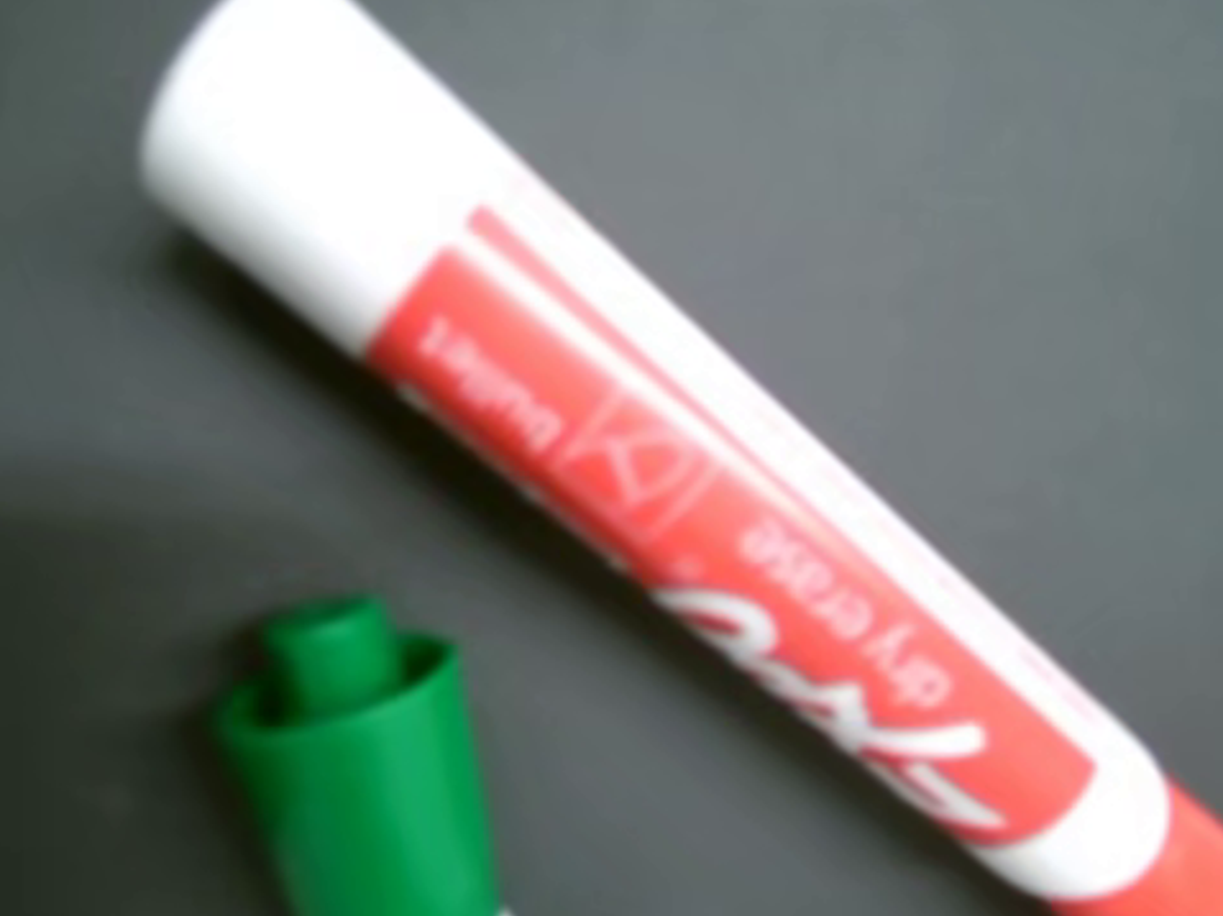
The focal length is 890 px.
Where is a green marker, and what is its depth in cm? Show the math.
Location: (346, 745)
Endpoints: (293, 903), (489, 856)
Span in the image = √((489 − 293)² + (903 − 856)²) = 202 px
Physical span ≈ 1.7 cm
Distance = focal length × physical span / span in the image = 890 × 1.7 / 202 = 7.5 cm
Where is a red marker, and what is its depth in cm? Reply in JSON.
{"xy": [308, 144], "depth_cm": 6.0}
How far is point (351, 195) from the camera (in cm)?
6.1
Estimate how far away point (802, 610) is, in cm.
7.4
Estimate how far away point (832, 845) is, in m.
0.10
